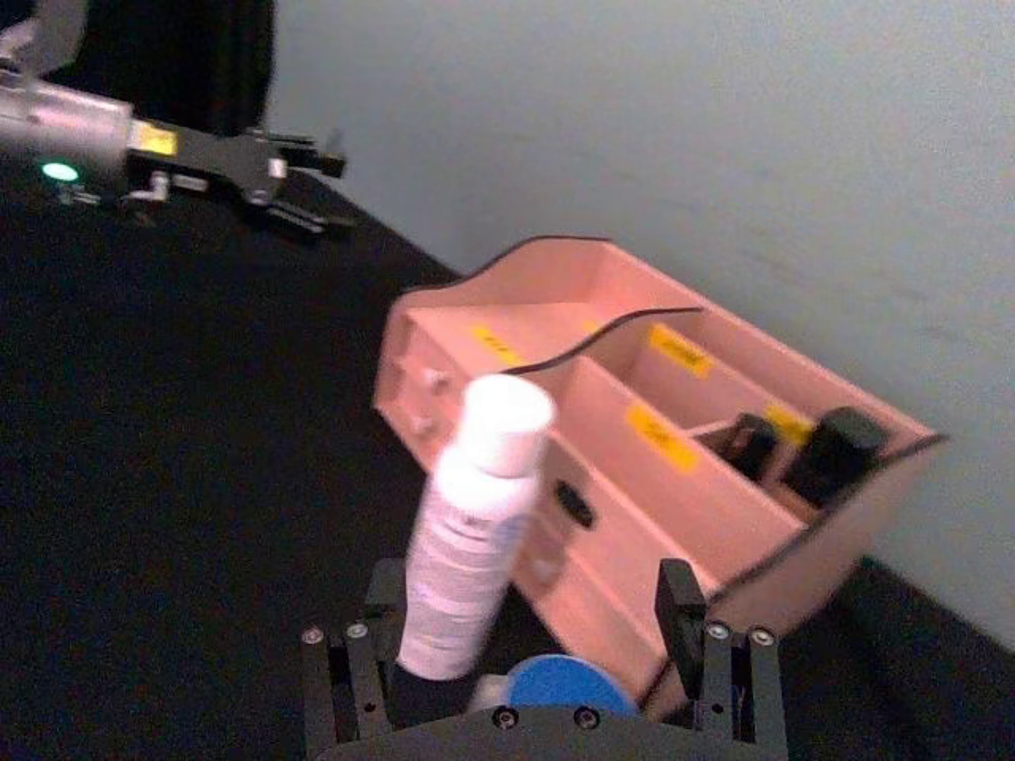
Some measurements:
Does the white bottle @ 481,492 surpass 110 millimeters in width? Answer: No
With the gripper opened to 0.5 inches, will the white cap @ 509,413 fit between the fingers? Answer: No
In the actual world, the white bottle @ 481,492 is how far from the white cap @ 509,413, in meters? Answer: Roughly 0.032 meters in a straight line.
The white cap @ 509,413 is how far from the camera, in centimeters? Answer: It's 23.1 centimeters away.
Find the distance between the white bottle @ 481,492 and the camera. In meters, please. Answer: Approximately 0.236 meters.
